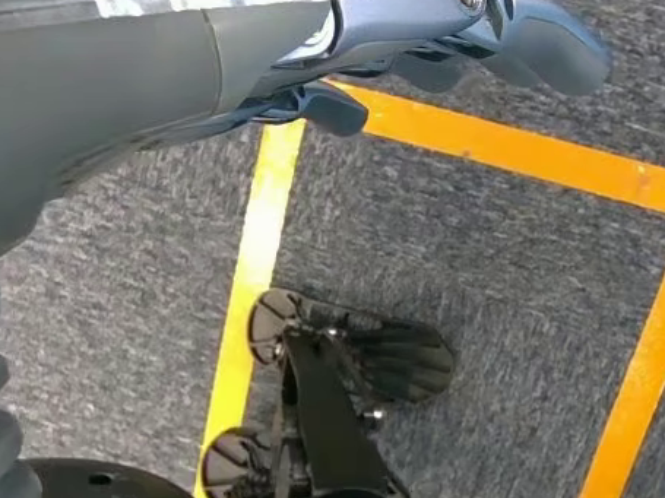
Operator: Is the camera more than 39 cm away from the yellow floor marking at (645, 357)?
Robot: no
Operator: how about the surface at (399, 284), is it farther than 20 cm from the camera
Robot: yes
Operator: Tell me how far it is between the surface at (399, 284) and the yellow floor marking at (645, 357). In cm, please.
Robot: 13
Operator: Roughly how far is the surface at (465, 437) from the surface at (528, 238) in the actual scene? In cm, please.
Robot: 11
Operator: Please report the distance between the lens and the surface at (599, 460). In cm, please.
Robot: 30
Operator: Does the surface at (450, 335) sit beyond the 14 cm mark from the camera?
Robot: yes
